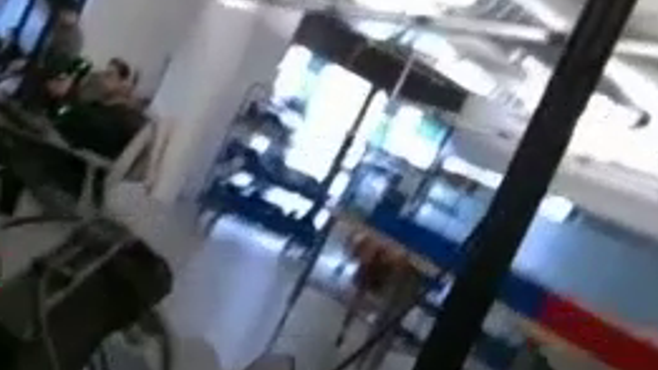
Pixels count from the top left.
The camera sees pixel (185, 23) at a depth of 17.9 ft.
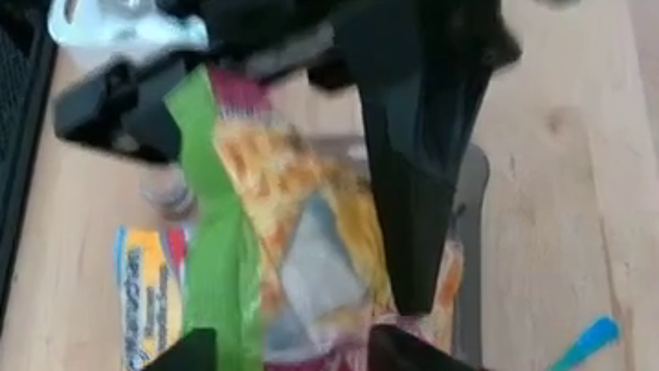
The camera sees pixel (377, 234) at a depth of 0.5 ft.
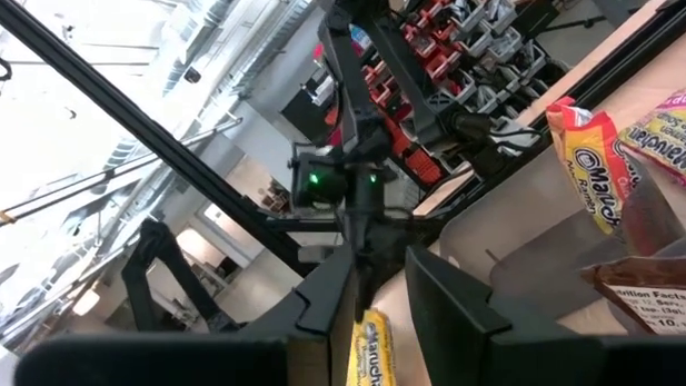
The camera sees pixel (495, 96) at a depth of 6.6 ft.
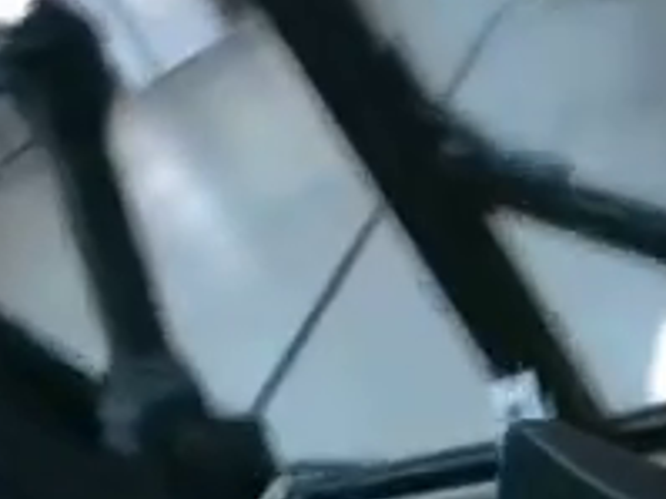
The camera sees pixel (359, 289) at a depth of 11.0 ft.
